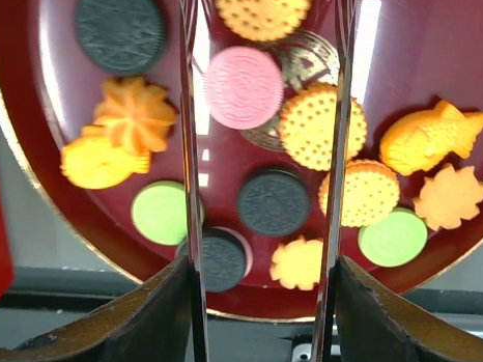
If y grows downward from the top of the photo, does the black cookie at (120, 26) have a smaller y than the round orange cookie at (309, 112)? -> yes
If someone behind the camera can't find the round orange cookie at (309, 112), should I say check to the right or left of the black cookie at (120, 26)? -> right
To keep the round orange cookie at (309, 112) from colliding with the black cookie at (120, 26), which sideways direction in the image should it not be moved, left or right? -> left
